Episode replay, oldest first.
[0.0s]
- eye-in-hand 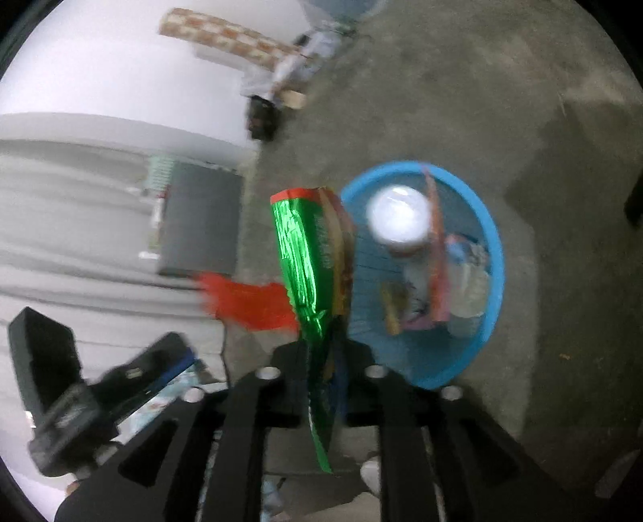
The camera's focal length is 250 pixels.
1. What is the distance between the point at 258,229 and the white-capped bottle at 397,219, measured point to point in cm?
approximately 90.3 centimetres
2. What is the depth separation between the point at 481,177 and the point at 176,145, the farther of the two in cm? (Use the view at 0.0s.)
approximately 70.6 centimetres
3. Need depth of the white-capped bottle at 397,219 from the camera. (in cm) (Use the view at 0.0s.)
approximately 21.0 centimetres
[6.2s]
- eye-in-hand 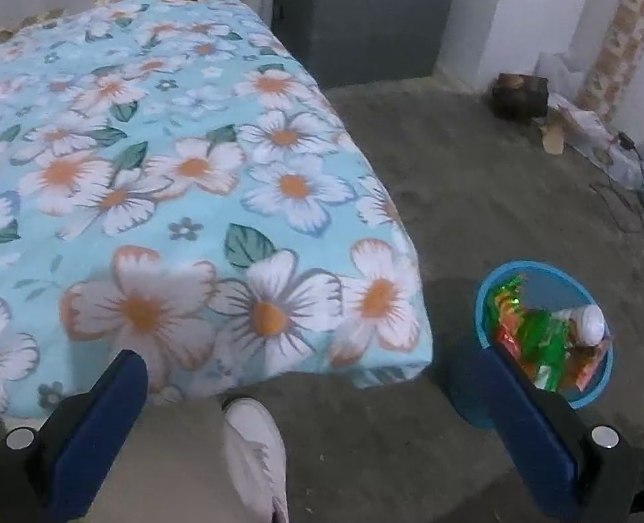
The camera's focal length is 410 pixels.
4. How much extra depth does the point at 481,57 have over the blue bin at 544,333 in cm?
approximately 76.9 centimetres
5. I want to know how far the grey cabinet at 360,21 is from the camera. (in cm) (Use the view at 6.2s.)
approximately 114.6 centimetres
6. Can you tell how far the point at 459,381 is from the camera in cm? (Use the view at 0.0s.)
approximately 34.8 centimetres
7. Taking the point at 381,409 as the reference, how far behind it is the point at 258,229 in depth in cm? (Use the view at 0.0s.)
approximately 97.8 centimetres
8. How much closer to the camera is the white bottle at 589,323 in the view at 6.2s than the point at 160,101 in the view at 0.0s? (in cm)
34.2 centimetres
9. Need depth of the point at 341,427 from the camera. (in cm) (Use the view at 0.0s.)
approximately 53.8 centimetres
